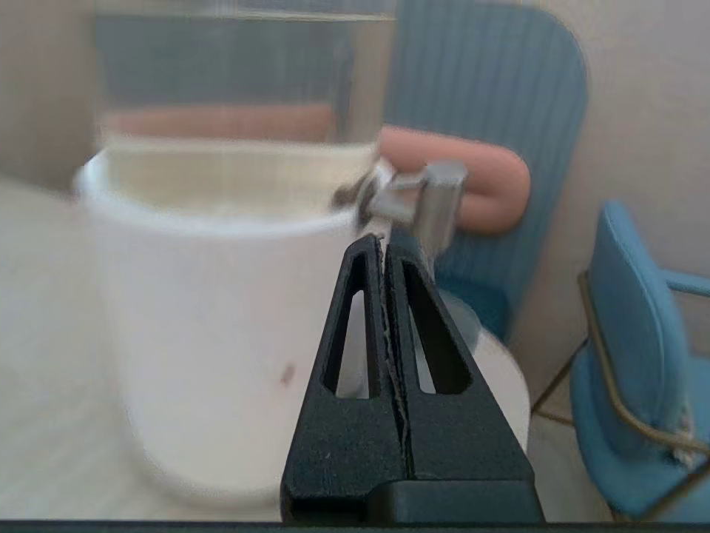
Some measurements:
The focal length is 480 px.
The z-distance from the camera to the tap at (428, 198) is 0.306 m.
Of the blue chair at (657, 370) and the point at (233, 343), nearest the camera position is the point at (233, 343).
The point at (243, 406) sits 0.342 m from the camera.
Comparing how far the point at (500, 113) and the point at (117, 415) are from the camera, the nearer is the point at (117, 415).
